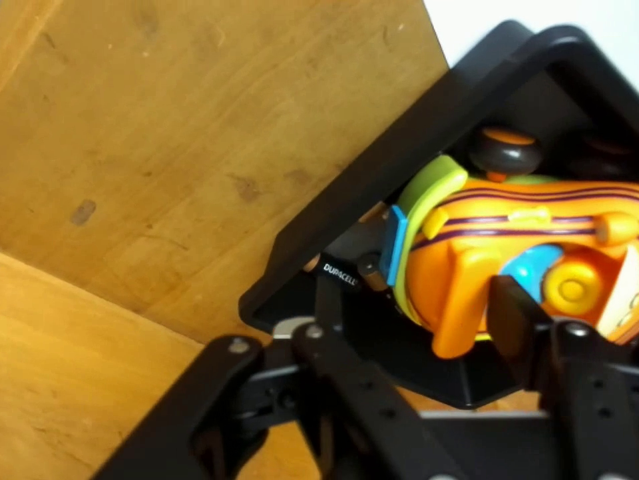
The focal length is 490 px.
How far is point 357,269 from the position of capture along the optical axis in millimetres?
258

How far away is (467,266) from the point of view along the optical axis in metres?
0.17

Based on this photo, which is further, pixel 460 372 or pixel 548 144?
pixel 460 372

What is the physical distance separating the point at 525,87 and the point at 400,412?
0.15 m

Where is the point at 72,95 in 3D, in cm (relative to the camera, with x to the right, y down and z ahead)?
(-9.7, -5.7, 19.6)

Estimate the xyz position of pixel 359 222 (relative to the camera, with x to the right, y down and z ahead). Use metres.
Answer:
(0.020, -0.009, 0.242)

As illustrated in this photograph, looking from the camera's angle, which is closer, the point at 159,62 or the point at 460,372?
the point at 159,62

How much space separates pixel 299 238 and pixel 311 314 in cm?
5.8

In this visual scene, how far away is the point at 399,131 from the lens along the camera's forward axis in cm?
19.0

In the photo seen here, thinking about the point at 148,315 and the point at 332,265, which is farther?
the point at 148,315

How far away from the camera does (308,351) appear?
0.381 feet

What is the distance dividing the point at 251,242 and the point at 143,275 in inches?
2.72

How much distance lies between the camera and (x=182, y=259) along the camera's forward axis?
26.6 centimetres

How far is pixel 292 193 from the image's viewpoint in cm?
23.3

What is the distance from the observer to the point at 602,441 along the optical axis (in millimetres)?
77

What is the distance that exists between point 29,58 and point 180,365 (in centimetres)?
19.2

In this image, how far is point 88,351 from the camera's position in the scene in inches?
10.57

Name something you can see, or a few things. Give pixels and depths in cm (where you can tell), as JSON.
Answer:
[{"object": "orange toy", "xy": [532, 200], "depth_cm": 17.1}, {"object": "black tray", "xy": [340, 194]}]
